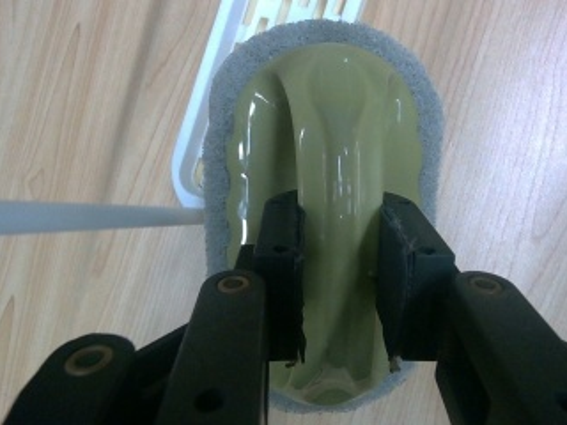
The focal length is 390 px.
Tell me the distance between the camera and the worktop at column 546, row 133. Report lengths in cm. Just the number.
18.1

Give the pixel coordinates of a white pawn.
Can't see any white pawn

